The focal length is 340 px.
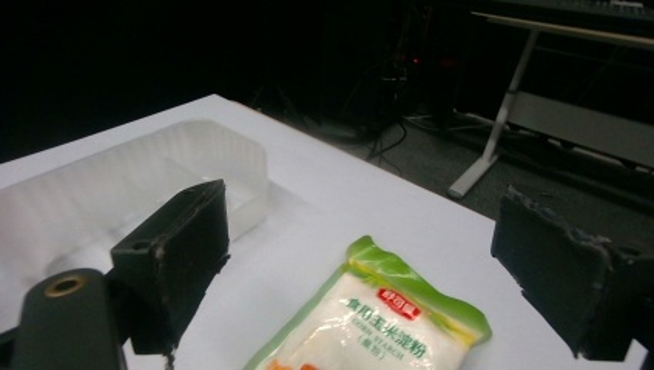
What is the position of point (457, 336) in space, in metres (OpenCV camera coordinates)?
(0.110, 0.128, 0.280)

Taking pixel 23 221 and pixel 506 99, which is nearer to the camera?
pixel 23 221

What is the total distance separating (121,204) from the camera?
392mm

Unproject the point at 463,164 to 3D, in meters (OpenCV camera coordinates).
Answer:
(0.706, -0.105, 1.723)

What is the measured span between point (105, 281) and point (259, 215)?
34.4 centimetres

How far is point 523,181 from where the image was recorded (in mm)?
1637

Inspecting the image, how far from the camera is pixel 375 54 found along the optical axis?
1.601 metres

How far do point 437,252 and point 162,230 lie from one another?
368 millimetres

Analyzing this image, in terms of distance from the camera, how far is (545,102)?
146.4 cm

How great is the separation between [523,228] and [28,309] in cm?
10.0

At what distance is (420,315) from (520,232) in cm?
23.4

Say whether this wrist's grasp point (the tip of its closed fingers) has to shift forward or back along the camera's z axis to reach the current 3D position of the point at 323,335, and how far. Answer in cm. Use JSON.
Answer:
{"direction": "forward", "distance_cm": 16.0}

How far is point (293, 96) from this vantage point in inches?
72.09

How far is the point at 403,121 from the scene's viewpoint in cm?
207.9

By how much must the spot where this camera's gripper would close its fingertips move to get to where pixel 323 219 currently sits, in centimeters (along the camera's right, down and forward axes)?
(-1.3, 3.8, 31.3)

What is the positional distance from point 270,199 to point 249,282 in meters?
0.134

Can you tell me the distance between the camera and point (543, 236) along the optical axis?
0.243 feet

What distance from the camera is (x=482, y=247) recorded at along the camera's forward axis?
400 millimetres

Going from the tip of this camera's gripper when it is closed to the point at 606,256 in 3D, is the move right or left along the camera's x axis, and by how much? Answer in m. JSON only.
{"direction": "right", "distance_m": 0.042}

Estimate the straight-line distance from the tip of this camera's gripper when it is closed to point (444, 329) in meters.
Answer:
0.226

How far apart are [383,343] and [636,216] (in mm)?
1756

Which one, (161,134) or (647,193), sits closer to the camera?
(161,134)

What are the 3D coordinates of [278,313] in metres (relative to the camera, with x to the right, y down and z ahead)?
(-0.046, 0.123, 0.319)

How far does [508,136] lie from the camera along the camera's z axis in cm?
192.9

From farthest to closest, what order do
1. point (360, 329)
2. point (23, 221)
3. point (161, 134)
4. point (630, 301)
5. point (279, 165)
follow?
point (279, 165), point (161, 134), point (23, 221), point (360, 329), point (630, 301)

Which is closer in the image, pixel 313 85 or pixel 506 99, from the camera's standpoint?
pixel 506 99

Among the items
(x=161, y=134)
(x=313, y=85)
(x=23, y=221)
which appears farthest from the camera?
(x=313, y=85)
